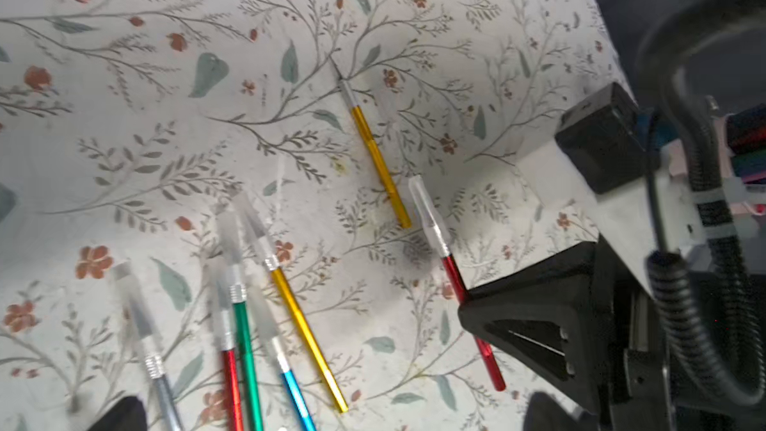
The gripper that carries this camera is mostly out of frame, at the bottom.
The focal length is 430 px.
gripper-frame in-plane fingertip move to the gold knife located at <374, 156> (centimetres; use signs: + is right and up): [3.4, -4.7]
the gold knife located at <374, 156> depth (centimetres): 32.1
